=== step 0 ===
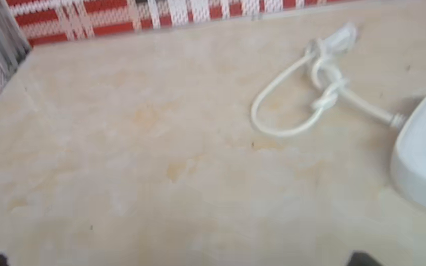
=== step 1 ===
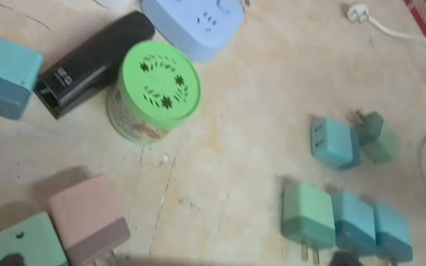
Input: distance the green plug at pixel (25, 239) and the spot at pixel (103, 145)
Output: approx. 8.9 cm
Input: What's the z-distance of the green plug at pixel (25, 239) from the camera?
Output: approx. 19.9 cm
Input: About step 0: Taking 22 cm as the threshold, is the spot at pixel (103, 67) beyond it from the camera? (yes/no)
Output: yes
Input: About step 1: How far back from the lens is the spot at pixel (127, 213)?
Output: approx. 26.4 cm
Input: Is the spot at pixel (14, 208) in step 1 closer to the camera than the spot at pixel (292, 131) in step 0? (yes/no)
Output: yes
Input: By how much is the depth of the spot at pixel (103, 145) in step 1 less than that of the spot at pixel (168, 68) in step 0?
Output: 13.4 cm
